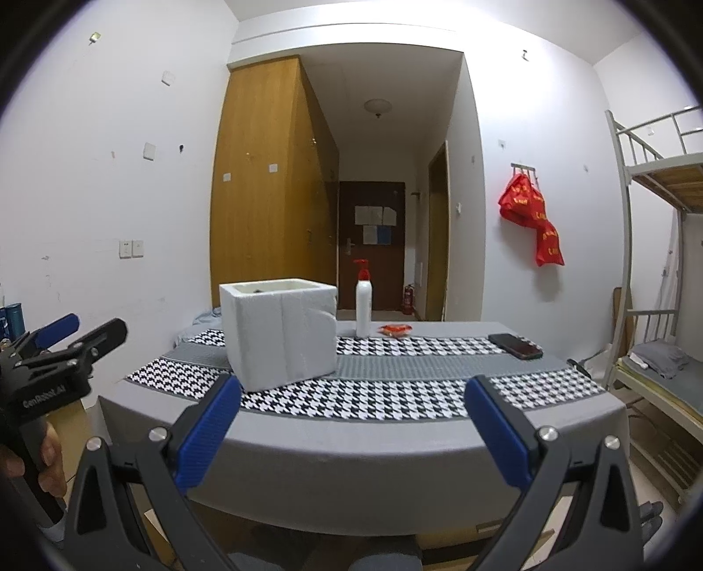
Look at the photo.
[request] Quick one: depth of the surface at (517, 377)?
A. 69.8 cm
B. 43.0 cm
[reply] B. 43.0 cm
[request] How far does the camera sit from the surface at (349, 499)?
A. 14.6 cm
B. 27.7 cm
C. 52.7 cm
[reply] B. 27.7 cm
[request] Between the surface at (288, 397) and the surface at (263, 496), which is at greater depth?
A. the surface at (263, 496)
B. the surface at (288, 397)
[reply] B. the surface at (288, 397)
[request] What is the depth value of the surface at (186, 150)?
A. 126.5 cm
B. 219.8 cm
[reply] A. 126.5 cm
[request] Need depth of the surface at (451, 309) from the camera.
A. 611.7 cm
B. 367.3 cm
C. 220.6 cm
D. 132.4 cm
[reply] C. 220.6 cm
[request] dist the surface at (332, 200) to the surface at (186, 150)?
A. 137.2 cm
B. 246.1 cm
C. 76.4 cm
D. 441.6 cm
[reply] B. 246.1 cm
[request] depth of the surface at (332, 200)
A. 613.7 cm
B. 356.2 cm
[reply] B. 356.2 cm
